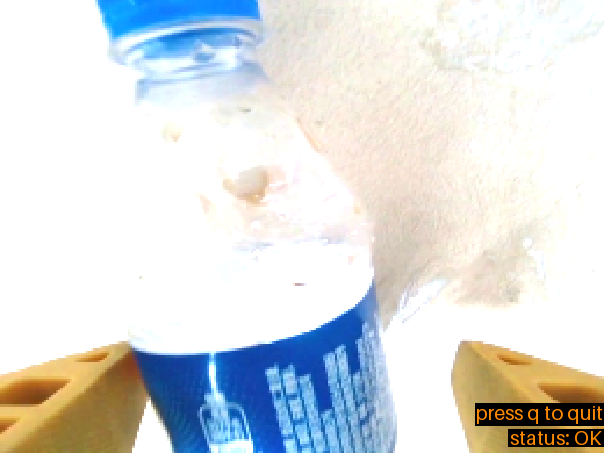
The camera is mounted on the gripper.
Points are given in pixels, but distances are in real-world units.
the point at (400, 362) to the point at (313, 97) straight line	0.085 meters
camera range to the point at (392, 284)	0.111 meters
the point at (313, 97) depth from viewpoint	0.102 meters
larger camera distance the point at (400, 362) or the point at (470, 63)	the point at (400, 362)
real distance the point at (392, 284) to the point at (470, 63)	0.063 meters
